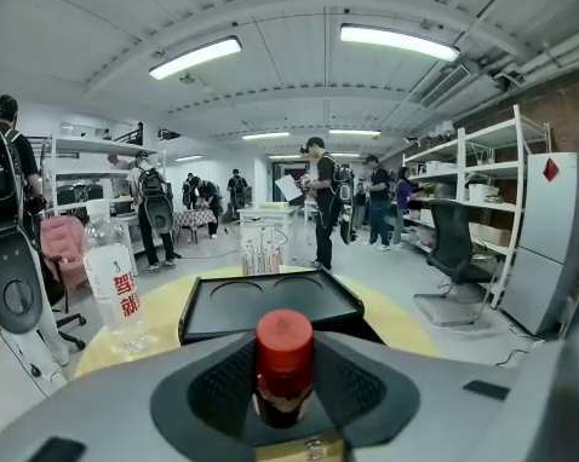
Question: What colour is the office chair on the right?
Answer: The office chair on the right is black.

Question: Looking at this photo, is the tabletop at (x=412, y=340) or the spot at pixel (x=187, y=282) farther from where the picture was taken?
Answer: The spot at pixel (x=187, y=282)

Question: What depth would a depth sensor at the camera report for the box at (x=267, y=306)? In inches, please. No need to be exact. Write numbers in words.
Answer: Nine inches

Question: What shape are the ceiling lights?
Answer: Long and rectangular

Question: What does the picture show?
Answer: A gripper's wide-angle view of a bottle and a black tray on a table, in a workshop where several people stand among shelves and chairs.

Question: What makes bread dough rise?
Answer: Yeast

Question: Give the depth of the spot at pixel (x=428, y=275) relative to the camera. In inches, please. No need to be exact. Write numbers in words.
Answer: Eighty-four inches

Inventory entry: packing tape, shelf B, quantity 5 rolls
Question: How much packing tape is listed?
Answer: 5 rolls

